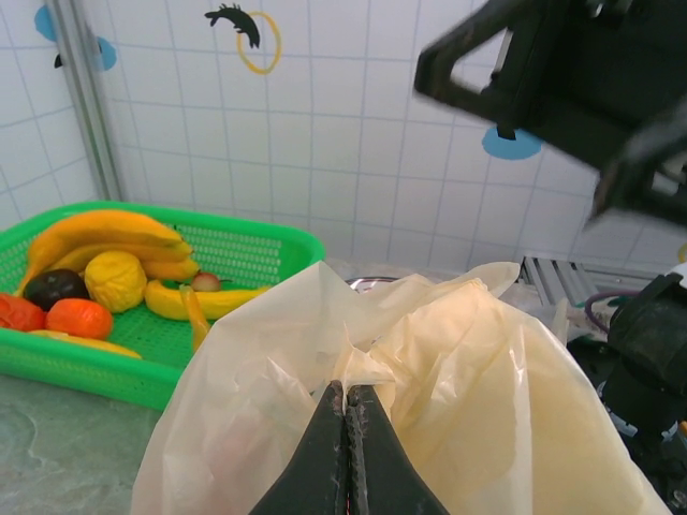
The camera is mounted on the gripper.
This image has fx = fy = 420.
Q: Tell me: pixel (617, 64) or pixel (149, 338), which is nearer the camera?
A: Pixel (617, 64)
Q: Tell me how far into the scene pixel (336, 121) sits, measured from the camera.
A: 0.641 m
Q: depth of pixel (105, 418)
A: 0.393 m
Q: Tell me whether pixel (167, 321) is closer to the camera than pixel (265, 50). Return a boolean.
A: True
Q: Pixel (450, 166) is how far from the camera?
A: 0.644 m
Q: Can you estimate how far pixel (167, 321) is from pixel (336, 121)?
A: 0.374 m
